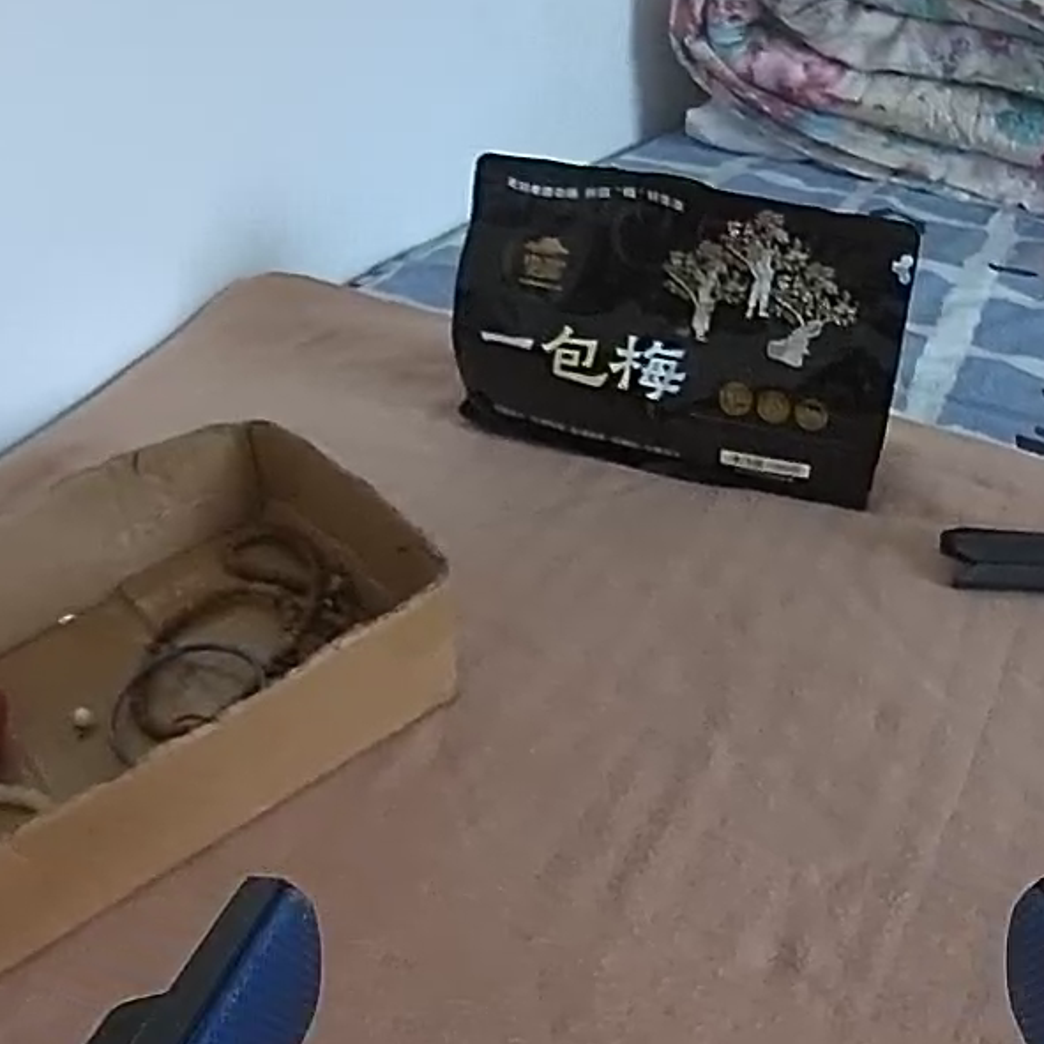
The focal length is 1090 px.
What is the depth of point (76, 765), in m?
0.373
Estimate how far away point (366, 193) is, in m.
0.808
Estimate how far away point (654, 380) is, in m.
0.545
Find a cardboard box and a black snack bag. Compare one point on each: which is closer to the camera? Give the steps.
Cardboard box: pixel (43, 601), depth ≈ 42.6 cm
Black snack bag: pixel (670, 322), depth ≈ 53.6 cm
Depths: 42.6 < 53.6
Closer to the camera: cardboard box
